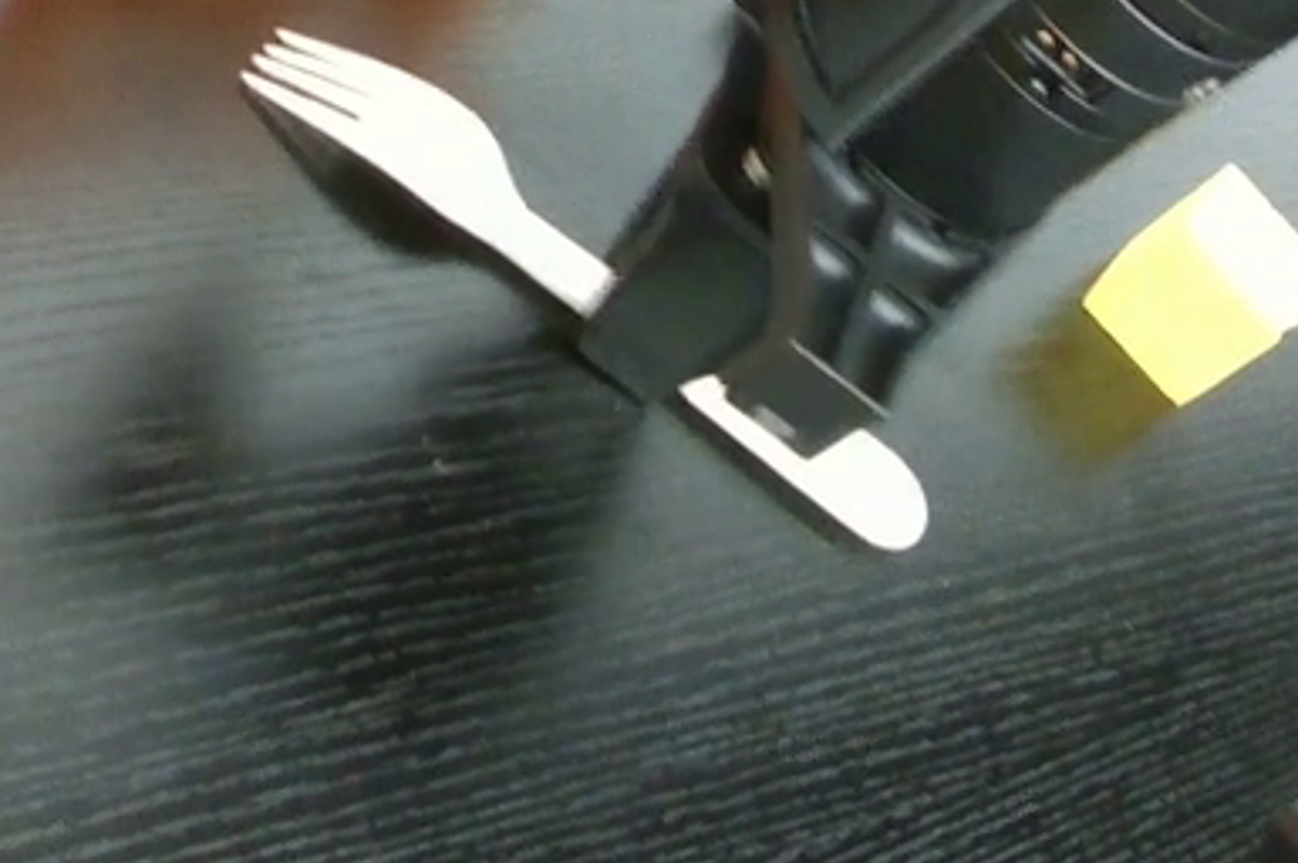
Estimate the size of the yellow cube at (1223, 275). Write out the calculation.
True size ~ 4.8 cm
Edges: (1134, 357), (1283, 220)
Apparent size = sqrt((1283 - 1134)**2 + (357 - 220)**2) = 202 px
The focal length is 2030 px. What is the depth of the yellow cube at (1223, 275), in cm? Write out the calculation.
Distance = focal length * true size / apparent size = 2030 * 4.8 / 202 = 48.2 cm
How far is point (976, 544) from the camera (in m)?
0.45
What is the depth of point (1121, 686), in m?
0.45
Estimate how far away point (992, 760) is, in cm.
41.6
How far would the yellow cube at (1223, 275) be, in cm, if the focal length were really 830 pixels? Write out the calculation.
Distance = focal length * true size / apparent size = 830 * 4.8 / 202 = 19.7 cm
